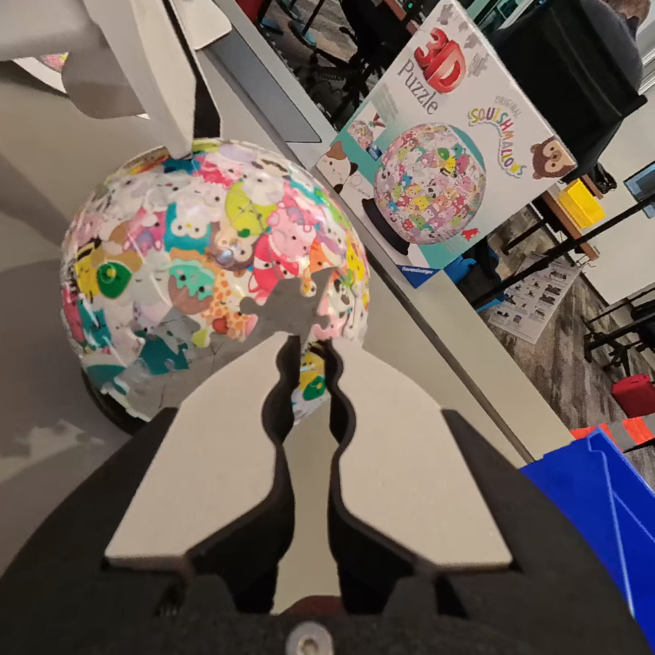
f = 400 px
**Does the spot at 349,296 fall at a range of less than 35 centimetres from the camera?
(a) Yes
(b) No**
a

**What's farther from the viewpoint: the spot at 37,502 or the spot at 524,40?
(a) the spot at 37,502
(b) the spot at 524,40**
b

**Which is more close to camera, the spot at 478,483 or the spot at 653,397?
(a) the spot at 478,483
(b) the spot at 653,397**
a

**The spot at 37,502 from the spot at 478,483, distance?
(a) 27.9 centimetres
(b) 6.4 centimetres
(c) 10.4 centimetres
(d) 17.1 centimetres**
d

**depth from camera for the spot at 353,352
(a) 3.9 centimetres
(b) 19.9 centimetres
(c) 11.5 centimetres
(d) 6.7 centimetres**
c

